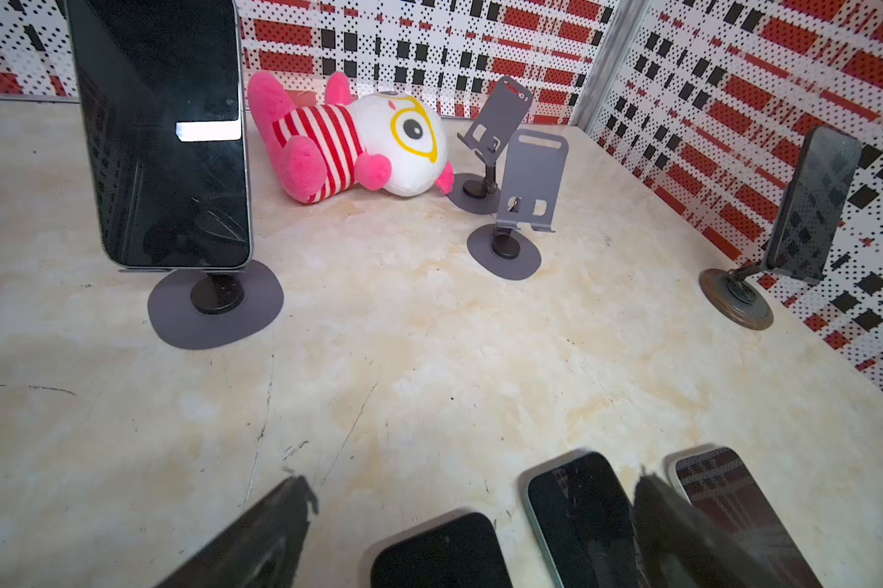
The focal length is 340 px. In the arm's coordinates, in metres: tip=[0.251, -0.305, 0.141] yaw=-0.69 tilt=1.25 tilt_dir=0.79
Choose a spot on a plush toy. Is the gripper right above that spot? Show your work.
Plush toy: at (374, 141)
Going straight down, the gripper lands at: (409, 579)
Offset right in the image ≈ -0.078 m
Offset up in the image ≈ 0.319 m
Image right, in the arm's axes = (cos(yaw), sin(yaw)) = (cos(-0.69), sin(-0.69)) = (0.771, -0.637)
Image up, in the arm's axes = (-sin(yaw), cos(yaw)) = (0.637, 0.771)
Move = offset right * image right + offset up * image up = -0.078 * (0.771, -0.637) + 0.319 * (0.637, 0.771) = (0.143, 0.296) m
Target = tip + move = (0.251, -0.305) + (0.143, 0.296) = (0.394, -0.009) m
Distance to move = sqrt(0.143^2 + 0.296^2) = 0.329 m
Lined up (within 0.02 m)? 0.329 >= 0.02, so no
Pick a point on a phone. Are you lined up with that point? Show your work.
Phone: at (156, 52)
Going straight down, the gripper lands at: (409, 579)
Offset right in the image ≈ -0.171 m
Offset up in the image ≈ 0.187 m
Image right, in the arm's axes = (cos(yaw), sin(yaw)) = (cos(-0.69), sin(-0.69)) = (0.771, -0.637)
Image up, in the arm's axes = (-sin(yaw), cos(yaw)) = (0.637, 0.771)
Move = offset right * image right + offset up * image up = -0.171 * (0.771, -0.637) + 0.187 * (0.637, 0.771) = (-0.013, 0.253) m
Target = tip + move = (0.251, -0.305) + (-0.013, 0.253) = (0.238, -0.052) m
Distance to move = sqrt((-0.013)^2 + 0.253^2) = 0.253 m
Lined up (within 0.02 m)? 0.253 >= 0.02, so no
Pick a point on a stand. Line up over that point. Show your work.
Stand: at (207, 310)
Going straight down, the gripper lands at: (409, 579)
Offset right in the image ≈ -0.161 m
Offset up in the image ≈ 0.143 m
Image right, in the arm's axes = (cos(yaw), sin(yaw)) = (cos(-0.69), sin(-0.69)) = (0.771, -0.637)
Image up, in the arm's axes = (-sin(yaw), cos(yaw)) = (0.637, 0.771)
Move = offset right * image right + offset up * image up = -0.161 * (0.771, -0.637) + 0.143 * (0.637, 0.771) = (-0.033, 0.213) m
Target = tip + move = (0.251, -0.305) + (-0.033, 0.213) = (0.218, -0.092) m
Distance to move = sqrt((-0.033)^2 + 0.213^2) = 0.216 m
Lined up before the move (within 0.02 m)? 0.216 >= 0.02, so no
